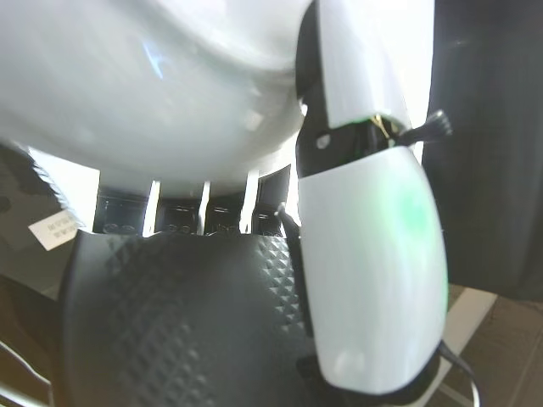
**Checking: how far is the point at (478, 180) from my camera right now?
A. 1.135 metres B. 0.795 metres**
B

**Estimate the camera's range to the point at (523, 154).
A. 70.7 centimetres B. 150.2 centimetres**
A

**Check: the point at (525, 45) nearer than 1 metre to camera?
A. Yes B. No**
A

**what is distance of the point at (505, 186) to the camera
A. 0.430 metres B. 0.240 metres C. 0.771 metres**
C

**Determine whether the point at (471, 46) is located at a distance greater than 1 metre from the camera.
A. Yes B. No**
B

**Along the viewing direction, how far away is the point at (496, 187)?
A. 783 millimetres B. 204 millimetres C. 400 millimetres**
A

